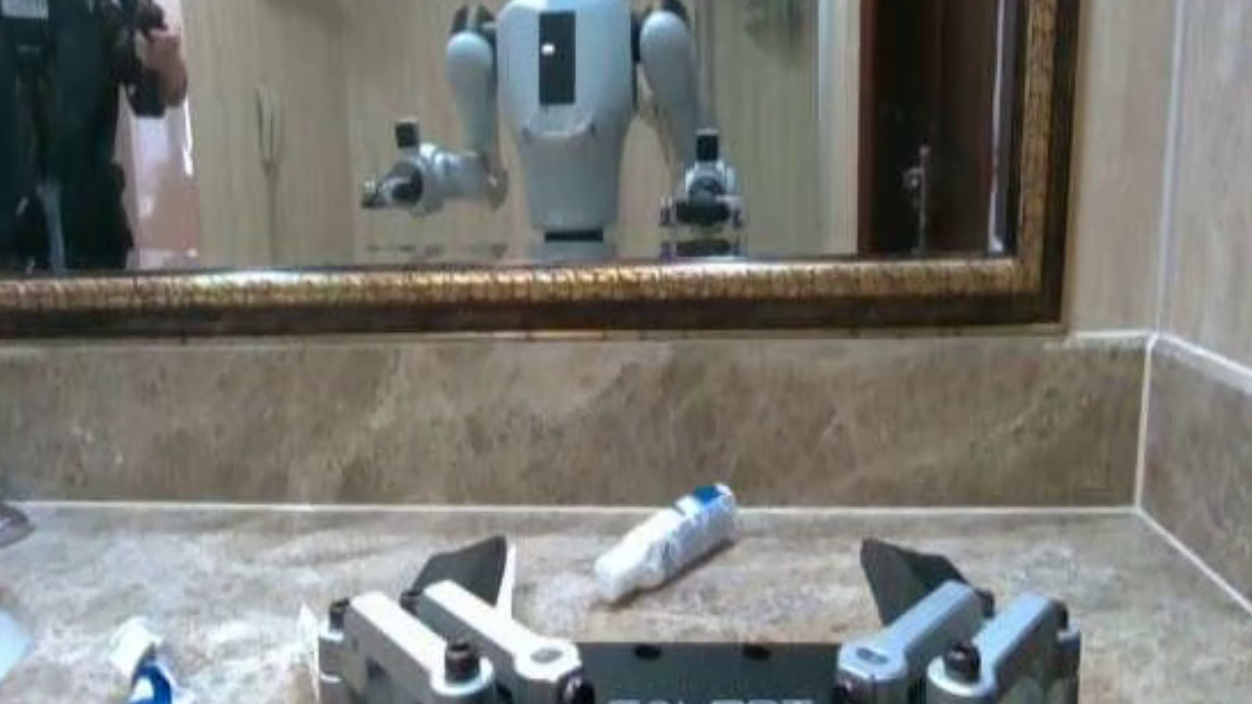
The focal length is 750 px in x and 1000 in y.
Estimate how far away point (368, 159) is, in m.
2.719
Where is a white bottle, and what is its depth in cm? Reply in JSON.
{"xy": [682, 533], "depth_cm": 60.1}
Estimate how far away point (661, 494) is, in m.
0.701
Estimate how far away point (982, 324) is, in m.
0.667
